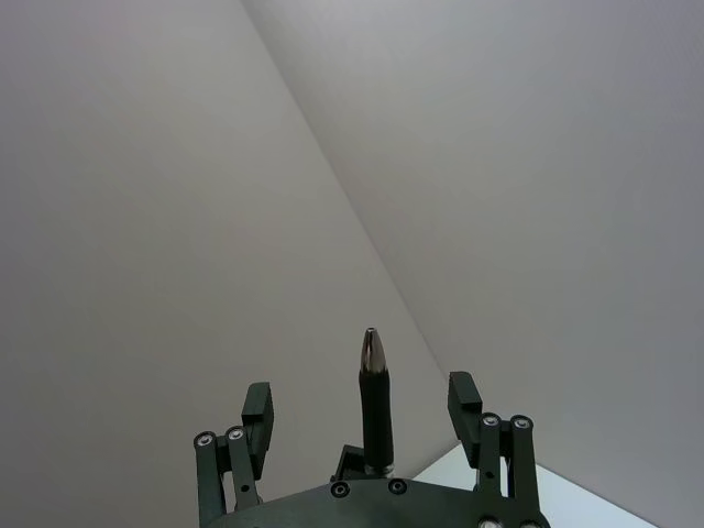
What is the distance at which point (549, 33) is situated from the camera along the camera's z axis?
307 millimetres

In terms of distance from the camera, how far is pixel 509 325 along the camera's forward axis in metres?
0.509

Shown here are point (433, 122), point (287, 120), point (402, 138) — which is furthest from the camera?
point (287, 120)

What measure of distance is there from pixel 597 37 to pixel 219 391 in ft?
1.946

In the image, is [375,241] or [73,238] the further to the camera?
[375,241]

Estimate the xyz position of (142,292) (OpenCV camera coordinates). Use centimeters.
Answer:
(-29.0, 3.9, 60.0)

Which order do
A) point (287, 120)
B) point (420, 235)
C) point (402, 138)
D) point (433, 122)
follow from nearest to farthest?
point (433, 122) < point (402, 138) < point (420, 235) < point (287, 120)

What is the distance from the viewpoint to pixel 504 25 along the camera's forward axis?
334mm

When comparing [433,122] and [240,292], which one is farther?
[240,292]

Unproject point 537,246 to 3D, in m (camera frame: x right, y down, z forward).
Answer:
(0.180, -0.017, 0.417)

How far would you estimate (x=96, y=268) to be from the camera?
23.02 inches

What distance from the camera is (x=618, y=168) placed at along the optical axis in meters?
0.310

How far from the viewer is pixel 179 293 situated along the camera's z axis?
616mm

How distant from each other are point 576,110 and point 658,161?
0.220ft

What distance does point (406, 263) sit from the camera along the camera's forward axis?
669 mm

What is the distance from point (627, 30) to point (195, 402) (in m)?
0.624

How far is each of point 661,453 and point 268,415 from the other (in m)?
0.418

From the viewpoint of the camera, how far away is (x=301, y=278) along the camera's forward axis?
68.7 cm

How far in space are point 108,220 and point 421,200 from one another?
16.92 inches

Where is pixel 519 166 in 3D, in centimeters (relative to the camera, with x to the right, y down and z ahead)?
(15.2, -8.8, 38.9)

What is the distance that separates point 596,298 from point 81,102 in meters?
0.690

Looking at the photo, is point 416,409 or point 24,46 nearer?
point 24,46

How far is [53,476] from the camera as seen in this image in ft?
1.795
